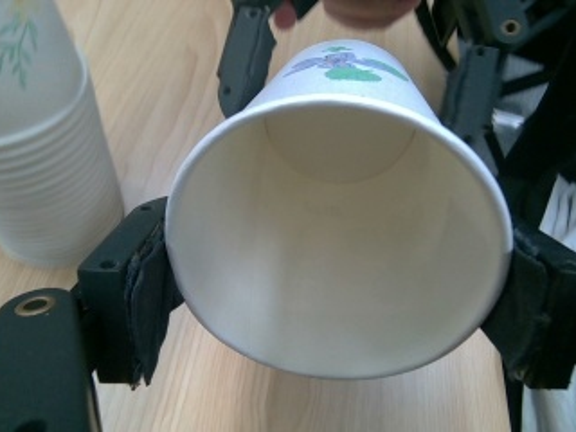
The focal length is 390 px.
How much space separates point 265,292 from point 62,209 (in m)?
0.130

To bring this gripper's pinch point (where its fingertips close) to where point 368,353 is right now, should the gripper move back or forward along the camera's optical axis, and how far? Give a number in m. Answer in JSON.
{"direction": "back", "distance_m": 0.021}

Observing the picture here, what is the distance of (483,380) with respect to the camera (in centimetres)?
22.9

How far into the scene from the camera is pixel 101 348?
0.073 metres

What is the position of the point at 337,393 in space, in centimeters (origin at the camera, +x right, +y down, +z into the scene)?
(2.6, 9.5, 21.0)

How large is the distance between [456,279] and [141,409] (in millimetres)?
167

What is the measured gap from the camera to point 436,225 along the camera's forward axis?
3.98 inches

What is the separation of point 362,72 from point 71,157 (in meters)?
0.135

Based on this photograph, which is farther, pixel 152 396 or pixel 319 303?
pixel 152 396

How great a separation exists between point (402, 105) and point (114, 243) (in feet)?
0.193

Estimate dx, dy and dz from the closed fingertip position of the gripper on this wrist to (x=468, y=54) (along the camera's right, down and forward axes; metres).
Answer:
(0.049, -0.057, 0.006)

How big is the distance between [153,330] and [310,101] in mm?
56

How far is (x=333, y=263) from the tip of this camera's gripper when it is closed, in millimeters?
11

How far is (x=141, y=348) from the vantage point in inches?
2.98

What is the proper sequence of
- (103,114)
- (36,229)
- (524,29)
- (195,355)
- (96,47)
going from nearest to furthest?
(524,29)
(36,229)
(195,355)
(103,114)
(96,47)

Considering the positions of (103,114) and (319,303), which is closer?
(319,303)

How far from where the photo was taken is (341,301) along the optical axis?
0.104 m

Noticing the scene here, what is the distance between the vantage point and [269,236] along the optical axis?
4.69 inches

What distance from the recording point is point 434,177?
0.107 meters

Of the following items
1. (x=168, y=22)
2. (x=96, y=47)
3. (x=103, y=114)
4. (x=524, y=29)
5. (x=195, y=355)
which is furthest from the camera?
(x=168, y=22)

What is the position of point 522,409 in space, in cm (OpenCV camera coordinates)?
(13.2, 10.9, 22.2)

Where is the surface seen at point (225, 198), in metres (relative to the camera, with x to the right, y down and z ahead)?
(-0.016, -0.004, 0.101)

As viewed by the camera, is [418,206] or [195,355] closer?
[418,206]

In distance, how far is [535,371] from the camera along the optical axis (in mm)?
75

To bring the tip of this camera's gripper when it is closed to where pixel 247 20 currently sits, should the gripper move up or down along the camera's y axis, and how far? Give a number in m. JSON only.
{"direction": "up", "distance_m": 0.072}

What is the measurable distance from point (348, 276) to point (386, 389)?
13.4 cm

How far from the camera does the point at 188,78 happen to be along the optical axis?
311 millimetres
